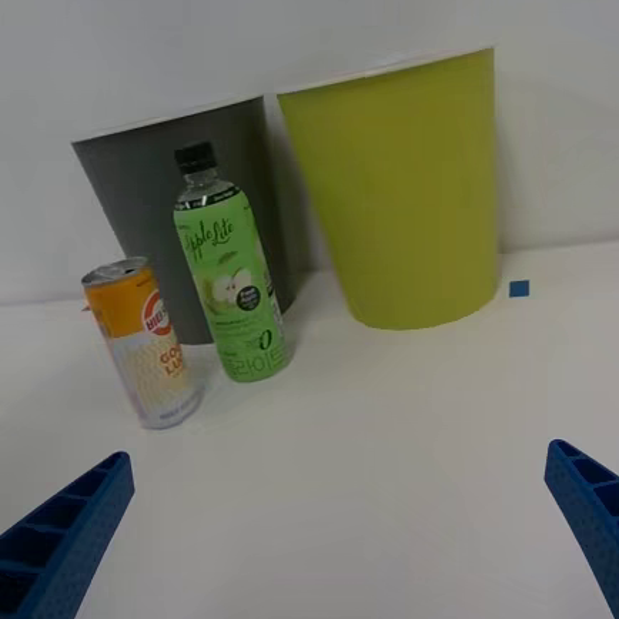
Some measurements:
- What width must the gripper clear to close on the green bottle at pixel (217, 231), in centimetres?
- 6.1 centimetres
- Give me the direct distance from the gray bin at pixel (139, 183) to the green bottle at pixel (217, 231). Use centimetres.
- 11.8 centimetres
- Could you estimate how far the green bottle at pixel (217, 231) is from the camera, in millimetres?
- 442 millimetres
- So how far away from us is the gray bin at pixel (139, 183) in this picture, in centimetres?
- 50.5 centimetres
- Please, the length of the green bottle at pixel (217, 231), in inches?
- 8.1 inches
